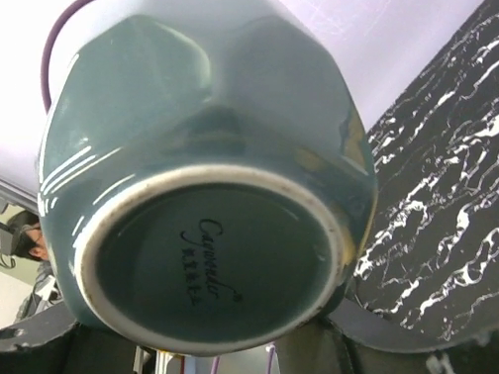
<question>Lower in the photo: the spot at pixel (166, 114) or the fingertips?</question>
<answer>the fingertips</answer>
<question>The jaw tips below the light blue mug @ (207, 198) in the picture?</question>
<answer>yes</answer>
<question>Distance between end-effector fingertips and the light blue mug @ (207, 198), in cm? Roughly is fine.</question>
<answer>8 cm</answer>
